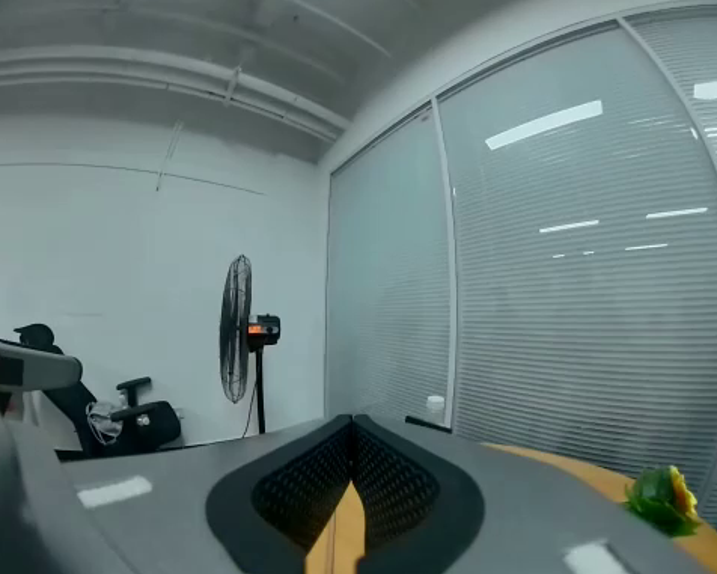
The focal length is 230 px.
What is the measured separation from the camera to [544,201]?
2.240 ft

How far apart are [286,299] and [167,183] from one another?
4.239 feet

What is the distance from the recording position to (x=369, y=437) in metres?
0.084

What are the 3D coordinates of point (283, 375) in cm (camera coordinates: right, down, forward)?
(-60.1, 70.8, 169.8)

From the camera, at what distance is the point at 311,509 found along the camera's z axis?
0.065 metres

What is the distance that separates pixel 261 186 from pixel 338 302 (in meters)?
1.182

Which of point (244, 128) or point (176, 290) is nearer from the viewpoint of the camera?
point (176, 290)

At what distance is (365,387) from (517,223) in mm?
1183

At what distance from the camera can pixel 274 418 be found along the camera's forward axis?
5.256 feet

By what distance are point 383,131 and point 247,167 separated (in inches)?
44.89

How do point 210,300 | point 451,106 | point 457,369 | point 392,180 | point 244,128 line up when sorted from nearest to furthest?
point 457,369 < point 451,106 < point 392,180 < point 210,300 < point 244,128

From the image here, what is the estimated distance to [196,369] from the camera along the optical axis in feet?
4.391

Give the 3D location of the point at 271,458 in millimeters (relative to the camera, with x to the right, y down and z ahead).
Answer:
(-29, 56, 61)

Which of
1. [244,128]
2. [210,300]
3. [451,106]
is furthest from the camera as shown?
[244,128]

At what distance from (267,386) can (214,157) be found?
188.3 cm

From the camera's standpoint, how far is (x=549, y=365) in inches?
24.66

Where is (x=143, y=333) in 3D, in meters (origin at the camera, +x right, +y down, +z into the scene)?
(-1.420, 0.281, 1.153)

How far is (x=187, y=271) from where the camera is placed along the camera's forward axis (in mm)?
1385

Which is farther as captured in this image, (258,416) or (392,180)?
(392,180)

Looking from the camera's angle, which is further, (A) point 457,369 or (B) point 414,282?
(B) point 414,282

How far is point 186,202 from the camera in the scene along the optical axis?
1406 mm

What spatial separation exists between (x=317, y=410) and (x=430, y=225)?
64.02 inches

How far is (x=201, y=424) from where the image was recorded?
1.282 metres
